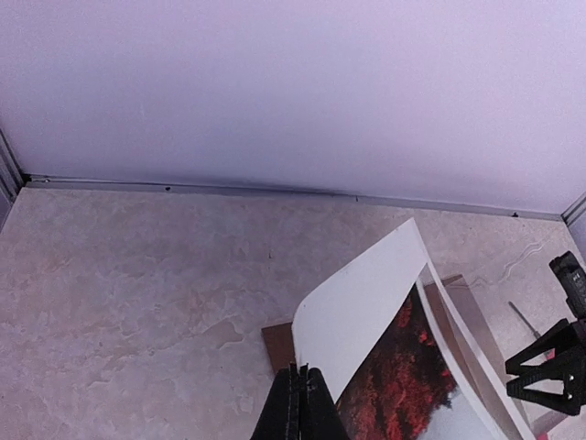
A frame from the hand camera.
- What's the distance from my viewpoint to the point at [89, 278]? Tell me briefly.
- The camera is separated from the point at [89, 278] by 32.2 centimeters.
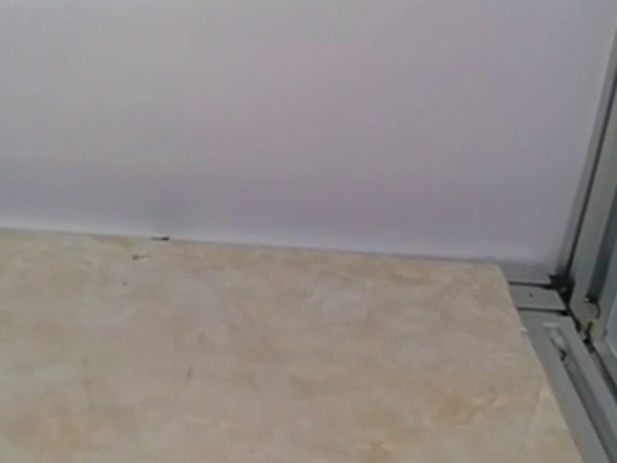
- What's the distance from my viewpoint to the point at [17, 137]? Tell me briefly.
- The camera is separated from the point at [17, 137] by 47.6 centimeters.
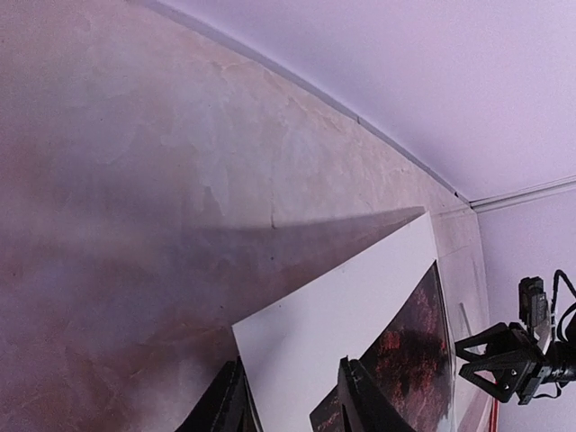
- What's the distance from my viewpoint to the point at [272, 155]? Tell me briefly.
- The camera is separated from the point at [272, 155] by 16.0 centimeters.
